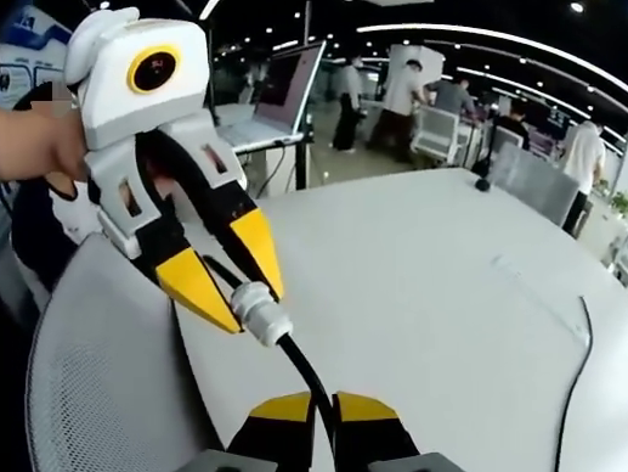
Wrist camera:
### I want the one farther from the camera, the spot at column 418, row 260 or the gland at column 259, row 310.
the spot at column 418, row 260

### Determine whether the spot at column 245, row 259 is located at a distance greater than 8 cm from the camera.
yes

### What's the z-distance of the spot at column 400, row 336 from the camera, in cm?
30.7 cm

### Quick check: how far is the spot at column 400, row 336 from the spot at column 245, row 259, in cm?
25.8 cm

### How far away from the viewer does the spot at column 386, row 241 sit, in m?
0.487 m

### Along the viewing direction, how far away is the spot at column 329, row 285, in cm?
38.3 cm

